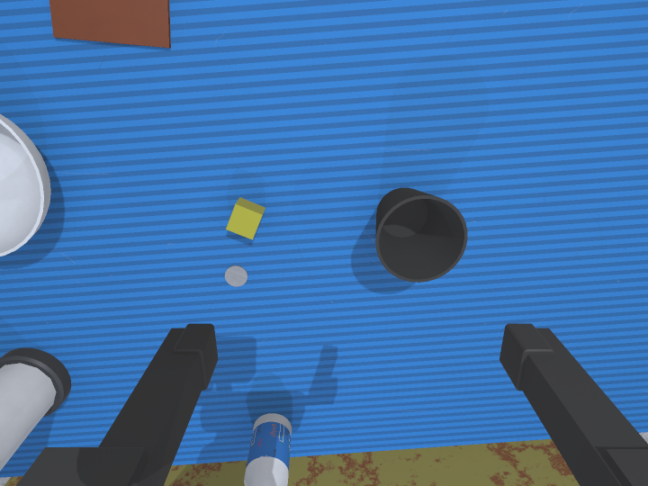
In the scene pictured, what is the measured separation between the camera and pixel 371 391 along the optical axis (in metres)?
0.547

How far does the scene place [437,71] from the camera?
420 mm

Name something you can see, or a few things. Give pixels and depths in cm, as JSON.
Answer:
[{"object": "cup", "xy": [418, 235], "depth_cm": 46.5}, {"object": "bottle", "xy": [269, 452], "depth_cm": 49.7}, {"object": "block", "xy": [245, 218], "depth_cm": 43.6}, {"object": "coin", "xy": [236, 275], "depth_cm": 48.7}]

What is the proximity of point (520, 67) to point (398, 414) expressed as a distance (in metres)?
0.431

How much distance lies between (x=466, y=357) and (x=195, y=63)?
452mm

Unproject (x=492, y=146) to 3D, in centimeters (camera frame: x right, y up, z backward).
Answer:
(17.5, 10.0, -44.5)

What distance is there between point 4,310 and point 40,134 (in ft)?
0.710

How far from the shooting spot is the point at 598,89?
0.428 m

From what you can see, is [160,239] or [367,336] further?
[367,336]

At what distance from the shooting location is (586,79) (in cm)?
42.5

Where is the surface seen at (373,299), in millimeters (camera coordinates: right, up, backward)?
(57, -66, -503)

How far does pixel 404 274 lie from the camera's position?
1.318 feet

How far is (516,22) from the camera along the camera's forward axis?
1.333ft

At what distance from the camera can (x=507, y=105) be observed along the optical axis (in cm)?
43.2

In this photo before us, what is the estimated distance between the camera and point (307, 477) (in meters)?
0.745

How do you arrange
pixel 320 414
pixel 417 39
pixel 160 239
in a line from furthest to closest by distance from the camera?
pixel 320 414 > pixel 160 239 > pixel 417 39

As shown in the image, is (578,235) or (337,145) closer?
(337,145)

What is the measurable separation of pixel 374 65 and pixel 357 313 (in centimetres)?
27.3
